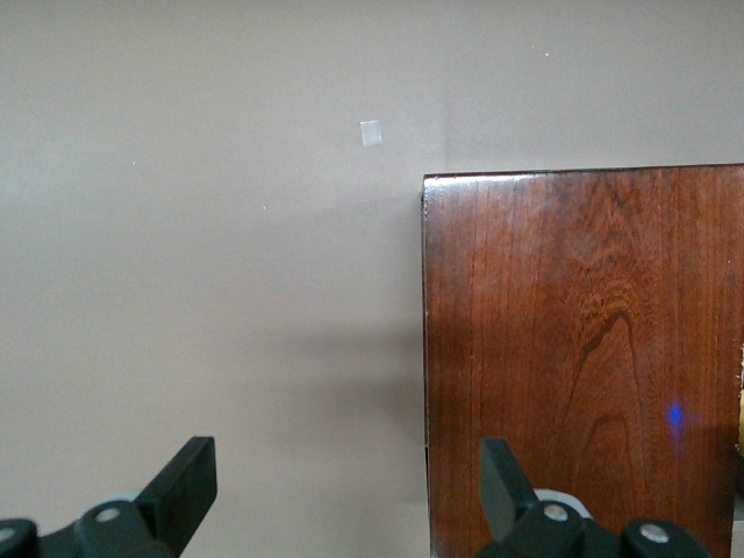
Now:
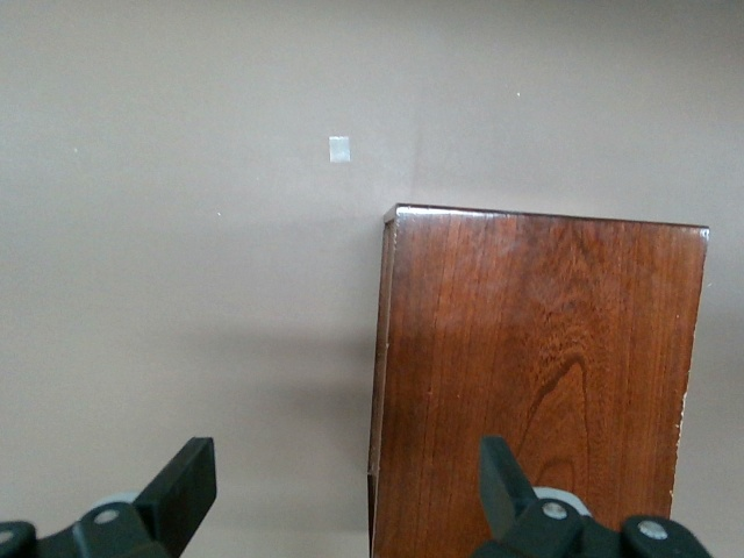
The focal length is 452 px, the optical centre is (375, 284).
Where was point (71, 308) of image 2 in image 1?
[143, 307]
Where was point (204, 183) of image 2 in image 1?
[247, 180]
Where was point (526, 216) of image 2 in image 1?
[554, 174]
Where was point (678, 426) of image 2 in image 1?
[738, 376]
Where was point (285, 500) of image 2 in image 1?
[349, 474]
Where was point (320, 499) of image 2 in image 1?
[381, 472]
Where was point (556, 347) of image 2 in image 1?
[597, 303]
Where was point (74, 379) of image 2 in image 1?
[152, 371]
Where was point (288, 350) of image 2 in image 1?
[340, 331]
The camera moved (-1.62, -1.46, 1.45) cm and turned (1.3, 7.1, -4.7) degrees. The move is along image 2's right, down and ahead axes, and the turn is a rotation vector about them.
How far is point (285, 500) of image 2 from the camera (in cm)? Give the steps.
Same point in image 1: (349, 474)
Lens distortion: small
Corrected for the turn = (349, 474) rotated by (-1.3, -7.1, 4.7) degrees = (275, 484)
Shift in y = 484 - 500 = -16 px
Pixels from centre = 484 - 284 = 200 px
Depth = (focal length × move down - pixels from centre × move ahead) / shift = (452 × (-1.46) - 200 × 1.45) / (-16) = (-659.92 - 290) / (-16) = -949.92 / (-16) = 59.4 cm
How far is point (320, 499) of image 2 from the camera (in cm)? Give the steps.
Same point in image 1: (381, 472)
Lens distortion: small
Corrected for the turn = (381, 472) rotated by (-1.3, -7.1, 4.7) degrees = (308, 483)
Shift in y = 483 - 499 = -16 px
Pixels from centre = 483 - 284 = 199 px
Depth = (focal length × move down - pixels from centre × move ahead) / shift = (452 × (-1.46) - 199 × 1.45) / (-16) = (-659.92 - 288.55) / (-16) = -948.47 / (-16) = 59.3 cm
